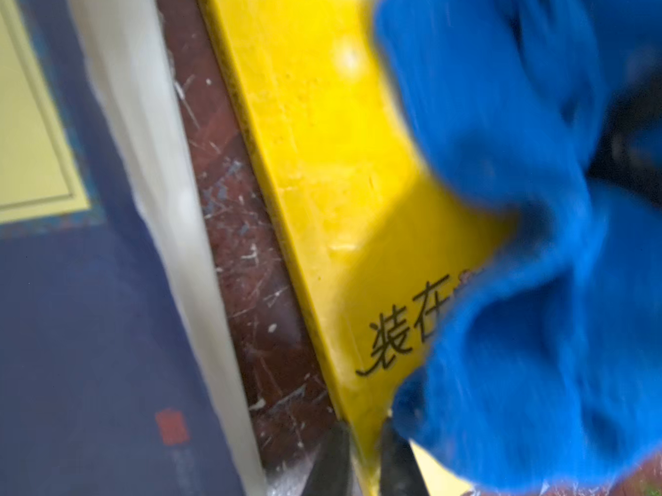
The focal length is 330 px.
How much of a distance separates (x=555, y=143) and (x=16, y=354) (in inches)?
5.34

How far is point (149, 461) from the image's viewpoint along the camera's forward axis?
8.3 centimetres

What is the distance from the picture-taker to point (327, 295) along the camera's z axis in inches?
3.53

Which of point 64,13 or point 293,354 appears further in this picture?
point 293,354

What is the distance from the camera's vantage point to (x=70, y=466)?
79mm

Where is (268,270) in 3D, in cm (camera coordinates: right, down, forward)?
(-1.7, 0.6, 9.4)

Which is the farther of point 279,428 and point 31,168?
point 279,428

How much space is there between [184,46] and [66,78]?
2.5 cm

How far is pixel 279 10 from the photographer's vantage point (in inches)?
3.13

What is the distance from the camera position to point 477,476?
7.7 cm

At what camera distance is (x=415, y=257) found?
9.5cm

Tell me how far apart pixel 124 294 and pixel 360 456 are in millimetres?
75

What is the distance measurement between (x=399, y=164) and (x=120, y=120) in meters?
0.065

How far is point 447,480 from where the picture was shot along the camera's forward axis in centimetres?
10.3

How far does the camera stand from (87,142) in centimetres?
7.4

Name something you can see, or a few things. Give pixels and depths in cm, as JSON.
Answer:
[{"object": "yellow book", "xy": [329, 160], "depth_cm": 8.6}]

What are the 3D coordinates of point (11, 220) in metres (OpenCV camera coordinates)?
(-0.063, -0.005, 0.072)
